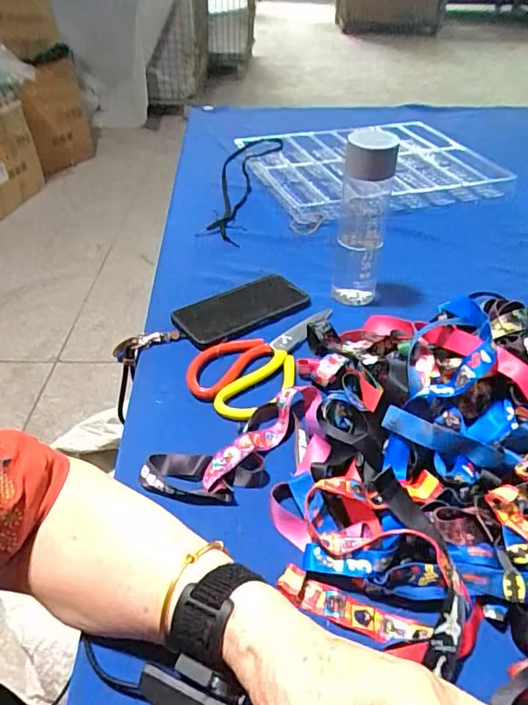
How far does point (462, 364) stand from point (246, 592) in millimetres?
255

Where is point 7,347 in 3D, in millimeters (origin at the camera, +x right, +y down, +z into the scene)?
(-879, -17, 1768)

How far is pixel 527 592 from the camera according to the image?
1.131 ft

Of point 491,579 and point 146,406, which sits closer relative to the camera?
point 491,579

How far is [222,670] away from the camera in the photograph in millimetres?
286

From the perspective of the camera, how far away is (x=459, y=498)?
41.9 cm

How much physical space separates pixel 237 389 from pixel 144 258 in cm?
172.6

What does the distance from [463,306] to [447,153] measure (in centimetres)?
65.1

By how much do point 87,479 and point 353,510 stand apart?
0.681ft

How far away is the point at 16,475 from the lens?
0.354 m

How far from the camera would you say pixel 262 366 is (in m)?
0.558

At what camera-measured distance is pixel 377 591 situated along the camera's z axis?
0.369m

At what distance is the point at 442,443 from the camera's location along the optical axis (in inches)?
17.00

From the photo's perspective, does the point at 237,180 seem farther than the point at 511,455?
Yes

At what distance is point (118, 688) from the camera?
0.328 meters

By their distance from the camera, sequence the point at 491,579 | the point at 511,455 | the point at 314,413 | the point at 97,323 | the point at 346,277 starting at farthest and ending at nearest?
1. the point at 97,323
2. the point at 346,277
3. the point at 314,413
4. the point at 511,455
5. the point at 491,579

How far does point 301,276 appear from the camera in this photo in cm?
69.3

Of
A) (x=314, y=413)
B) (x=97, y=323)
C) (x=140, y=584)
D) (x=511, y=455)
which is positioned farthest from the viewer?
(x=97, y=323)

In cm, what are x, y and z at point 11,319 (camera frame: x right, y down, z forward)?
(-92.5, -12.1, 188.9)

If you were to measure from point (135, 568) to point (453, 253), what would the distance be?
0.690 metres

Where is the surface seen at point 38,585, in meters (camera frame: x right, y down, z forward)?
(-0.154, 0.159, 0.352)

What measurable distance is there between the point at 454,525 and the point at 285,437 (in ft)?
0.554
